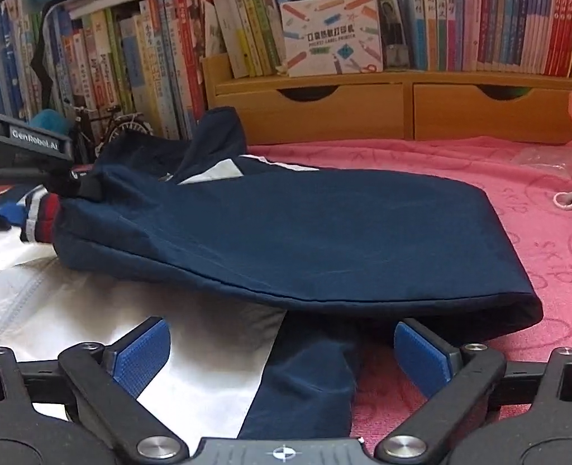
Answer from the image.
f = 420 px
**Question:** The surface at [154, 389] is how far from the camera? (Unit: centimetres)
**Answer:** 17.3

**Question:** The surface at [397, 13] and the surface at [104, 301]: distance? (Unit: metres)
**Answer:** 0.455

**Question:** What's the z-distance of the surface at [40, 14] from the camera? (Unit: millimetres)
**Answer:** 487

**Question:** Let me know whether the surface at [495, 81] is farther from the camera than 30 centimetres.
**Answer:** Yes

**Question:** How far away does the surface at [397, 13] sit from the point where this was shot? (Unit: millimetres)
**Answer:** 454

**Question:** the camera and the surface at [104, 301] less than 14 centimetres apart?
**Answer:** No

